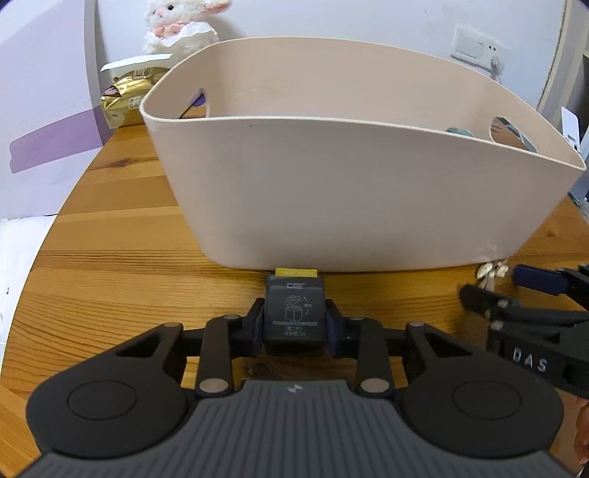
Operator: Range to the wooden table @ (110, 235)? Write numbers in words.
Robot: Twenty-one centimetres.
Operator: distance from camera to the point at (500, 192)? Write numbers in words.
Robot: Twelve centimetres.
Operator: Of the point at (364, 127) and the point at (440, 220), which sits deeper in the scene?
Robot: The point at (440, 220).
Operator: the camera and the small black box @ (295, 316) more than 19 centimetres apart?
Robot: No.
Operator: How far off is the point at (344, 125) from the point at (137, 269)? Write numbers in words.
Robot: Eighteen centimetres.
Operator: Please estimate how far the beige tub @ (349, 191) lies from the wooden table @ (110, 235). Write numbers in words.
Robot: Twenty-one centimetres.
Operator: Where along the depth axis is the beige tub @ (349, 191), counting from the camera? Write numbers in words.
Robot: Twelve centimetres.
